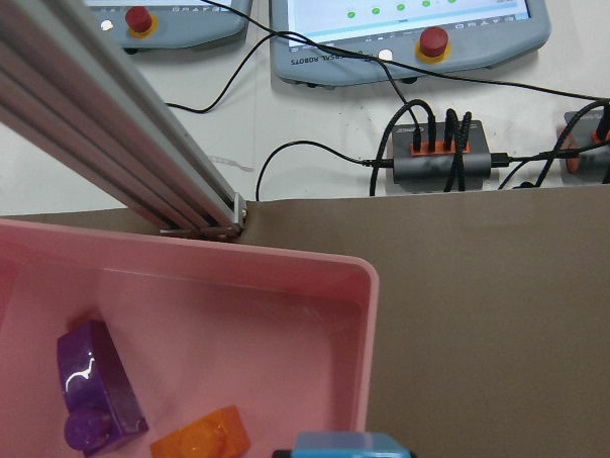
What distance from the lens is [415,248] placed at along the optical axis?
14.41 inches

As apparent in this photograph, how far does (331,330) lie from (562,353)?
16.4 centimetres

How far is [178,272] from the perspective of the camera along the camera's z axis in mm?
365

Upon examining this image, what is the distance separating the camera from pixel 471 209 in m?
0.369

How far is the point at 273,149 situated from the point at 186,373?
0.270 meters

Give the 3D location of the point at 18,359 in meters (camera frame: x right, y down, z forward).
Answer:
(-0.236, 0.107, 0.386)

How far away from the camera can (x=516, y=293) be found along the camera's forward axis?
1.136ft

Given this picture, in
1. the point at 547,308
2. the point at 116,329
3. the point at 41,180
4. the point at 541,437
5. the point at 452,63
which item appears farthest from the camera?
the point at 41,180

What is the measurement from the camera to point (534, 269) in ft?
1.147

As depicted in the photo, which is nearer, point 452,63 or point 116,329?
point 116,329

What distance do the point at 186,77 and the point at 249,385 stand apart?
1.297ft

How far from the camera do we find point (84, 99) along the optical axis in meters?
0.200

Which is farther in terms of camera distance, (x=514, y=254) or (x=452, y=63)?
(x=452, y=63)

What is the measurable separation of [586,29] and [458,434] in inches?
18.24

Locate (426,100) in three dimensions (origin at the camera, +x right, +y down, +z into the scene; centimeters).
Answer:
(13.6, -14.4, 52.0)

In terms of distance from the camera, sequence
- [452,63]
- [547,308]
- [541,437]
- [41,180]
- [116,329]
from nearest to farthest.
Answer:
1. [541,437]
2. [547,308]
3. [116,329]
4. [452,63]
5. [41,180]

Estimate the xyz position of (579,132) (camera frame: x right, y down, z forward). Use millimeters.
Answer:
(271, -95, 459)

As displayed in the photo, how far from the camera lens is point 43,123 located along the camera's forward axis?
21.3cm

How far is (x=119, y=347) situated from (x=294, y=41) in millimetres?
370

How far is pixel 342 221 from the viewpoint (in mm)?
380

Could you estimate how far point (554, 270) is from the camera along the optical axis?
0.347m

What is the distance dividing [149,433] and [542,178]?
1.294 feet

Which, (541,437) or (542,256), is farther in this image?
(542,256)
